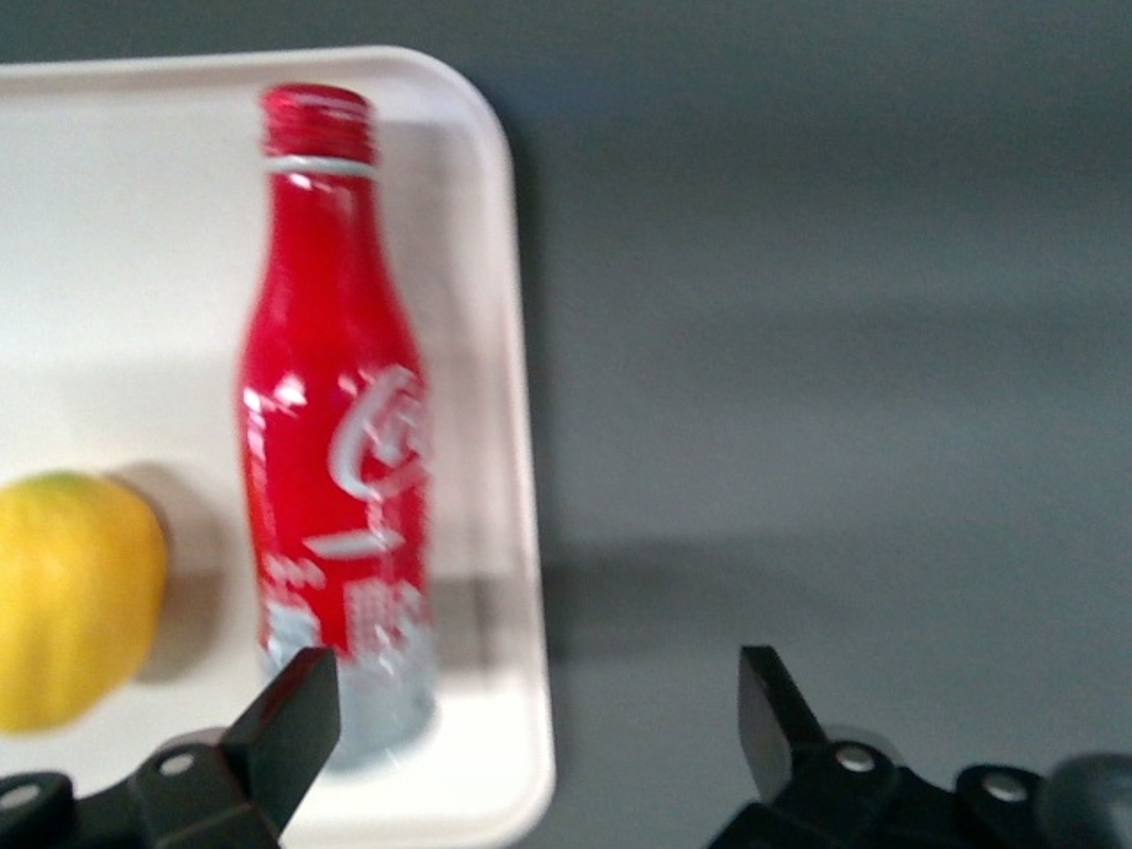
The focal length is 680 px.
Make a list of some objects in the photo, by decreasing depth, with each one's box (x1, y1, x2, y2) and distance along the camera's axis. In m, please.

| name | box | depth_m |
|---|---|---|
| white tray | [0, 48, 554, 849] | 0.210 |
| yellow fruit | [0, 472, 168, 732] | 0.192 |
| red Coca-Cola bottle | [237, 85, 433, 766] | 0.171 |

